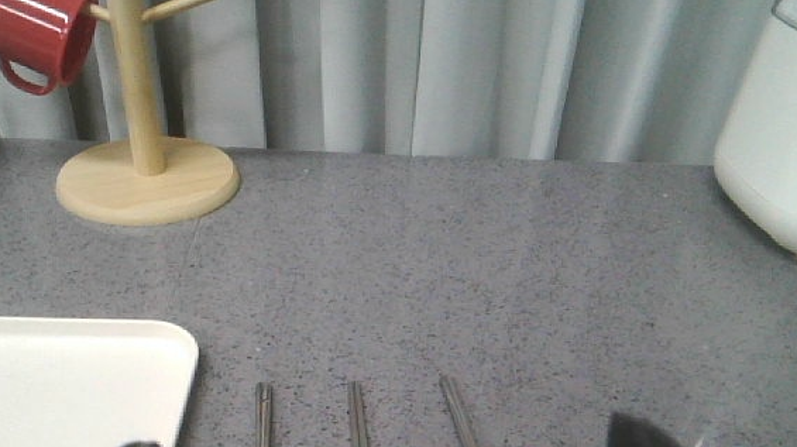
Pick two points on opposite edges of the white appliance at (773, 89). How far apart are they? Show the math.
Actual span ~ 17.9 cm
Edge pixels: (773, 7), (773, 239)
Span in the image = 239 - 7 = 232 px
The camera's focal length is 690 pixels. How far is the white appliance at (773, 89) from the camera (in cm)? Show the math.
Distance from the camera = focal length * actual span / span in the image = 690 * 17.9 / 232 = 53.2 cm
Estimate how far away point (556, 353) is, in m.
0.454
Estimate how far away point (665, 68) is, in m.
0.653
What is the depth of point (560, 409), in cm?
41.2
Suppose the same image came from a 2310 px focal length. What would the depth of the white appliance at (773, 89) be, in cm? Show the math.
Distance from the camera = focal length * actual span / span in the image = 2310 * 17.9 / 232 = 178.2 cm
